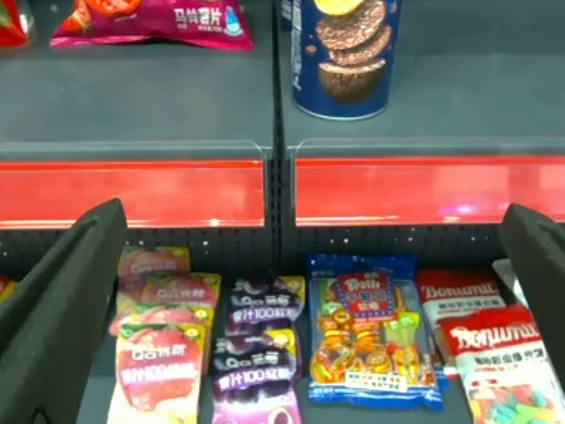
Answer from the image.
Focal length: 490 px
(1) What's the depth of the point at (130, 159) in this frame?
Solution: 0.279 metres
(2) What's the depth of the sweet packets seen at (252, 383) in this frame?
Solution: 0.591 metres
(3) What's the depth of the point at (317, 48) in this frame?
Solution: 0.294 metres
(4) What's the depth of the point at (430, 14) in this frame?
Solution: 0.473 metres
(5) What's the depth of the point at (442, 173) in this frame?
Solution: 0.276 metres
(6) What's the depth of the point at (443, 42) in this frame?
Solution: 0.411 metres
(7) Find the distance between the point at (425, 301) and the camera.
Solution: 0.686 metres
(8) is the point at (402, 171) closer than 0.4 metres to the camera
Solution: yes
